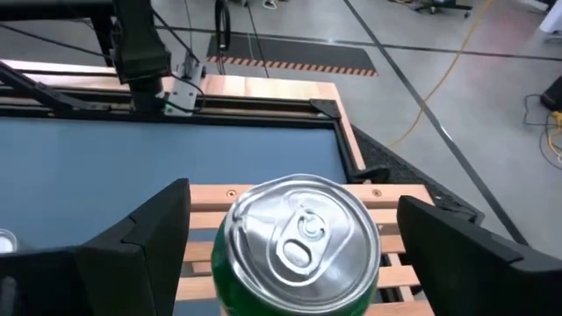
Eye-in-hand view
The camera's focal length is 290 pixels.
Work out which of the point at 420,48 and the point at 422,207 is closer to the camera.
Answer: the point at 422,207
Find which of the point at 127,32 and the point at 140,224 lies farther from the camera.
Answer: the point at 127,32
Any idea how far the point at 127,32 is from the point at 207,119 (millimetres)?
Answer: 194 mm
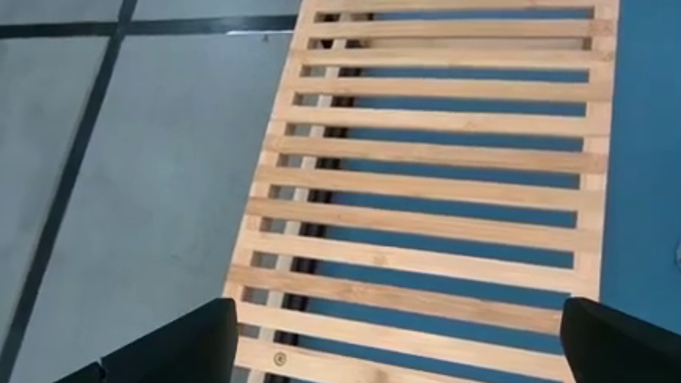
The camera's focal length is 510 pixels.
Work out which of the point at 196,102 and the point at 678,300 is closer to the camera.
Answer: the point at 678,300
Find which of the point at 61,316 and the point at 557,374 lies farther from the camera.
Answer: the point at 61,316
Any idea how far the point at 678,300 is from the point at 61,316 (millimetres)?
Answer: 1647 mm
